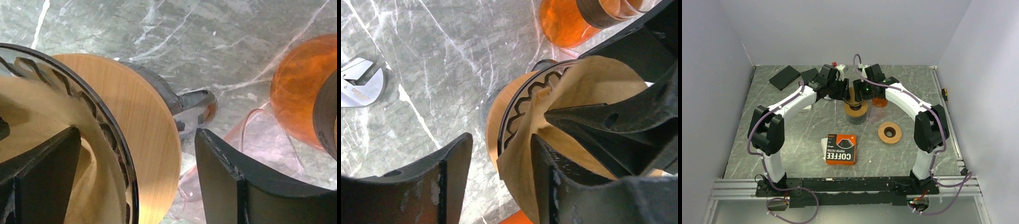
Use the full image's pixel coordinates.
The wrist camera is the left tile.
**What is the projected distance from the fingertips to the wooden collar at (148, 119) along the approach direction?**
1.0cm

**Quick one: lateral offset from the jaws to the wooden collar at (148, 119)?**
0.6cm right

